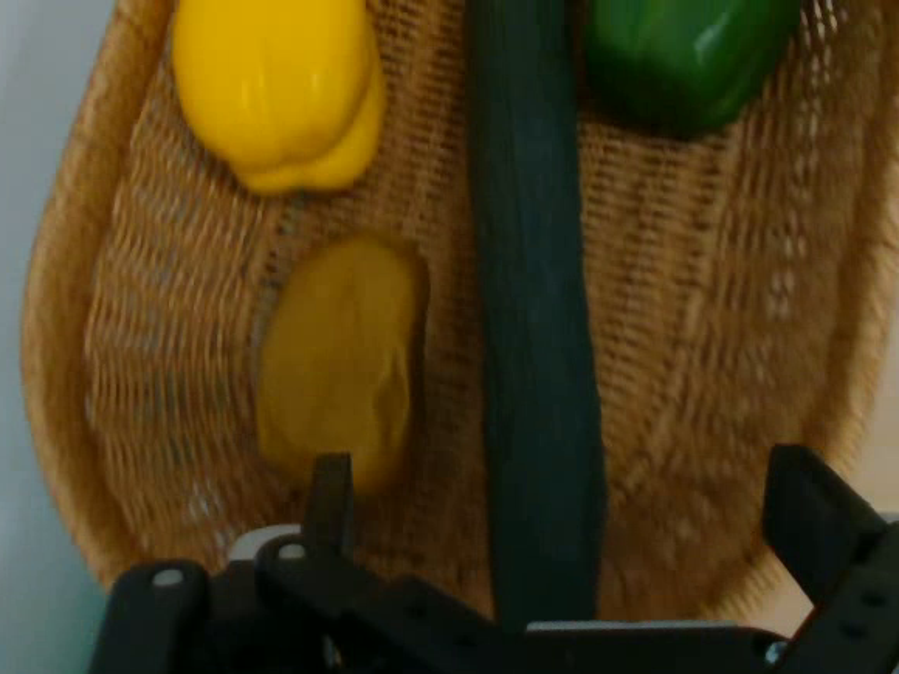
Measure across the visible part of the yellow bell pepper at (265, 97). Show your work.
Real size ≈ 7.2 cm
Opposite edges: (180, 97), (385, 97)
Size in the image = 385 − 180 = 205 px
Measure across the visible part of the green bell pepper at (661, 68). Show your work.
Real size ≈ 6.1 cm
Opposite edges: (588, 68), (774, 68)
Size in the image = 774 − 588 = 186 px
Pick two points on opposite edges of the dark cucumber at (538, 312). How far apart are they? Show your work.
Real size ≈ 3.0 cm
Opposite edges: (485, 315), (586, 310)
Size in the image = √((586 − 485)² + (315 − 310)²) = 101 px
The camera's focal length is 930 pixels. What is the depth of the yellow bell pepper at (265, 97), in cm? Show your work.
Distance from the camera = focal length × real size / size in the image = 930 × 7.2 / 205 = 32.7 cm
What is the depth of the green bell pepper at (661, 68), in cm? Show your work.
Distance from the camera = focal length × real size / size in the image = 930 × 6.1 / 186 = 30.5 cm
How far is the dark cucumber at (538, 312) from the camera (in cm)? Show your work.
Distance from the camera = focal length × real size / size in the image = 930 × 3.0 / 101 = 27.6 cm
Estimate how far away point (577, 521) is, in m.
0.254
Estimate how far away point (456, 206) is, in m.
0.356
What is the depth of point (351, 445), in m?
0.293
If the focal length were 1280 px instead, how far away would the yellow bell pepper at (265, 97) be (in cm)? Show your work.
Distance from the camera = focal length × real size / size in the image = 1280 × 7.2 / 205 = 45.0 cm
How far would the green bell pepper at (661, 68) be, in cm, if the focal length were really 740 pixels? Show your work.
Distance from the camera = focal length × real size / size in the image = 740 × 6.1 / 186 = 24.3 cm
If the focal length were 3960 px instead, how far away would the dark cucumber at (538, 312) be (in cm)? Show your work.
Distance from the camera = focal length × real size / size in the image = 3960 × 3.0 / 101 = 117.6 cm
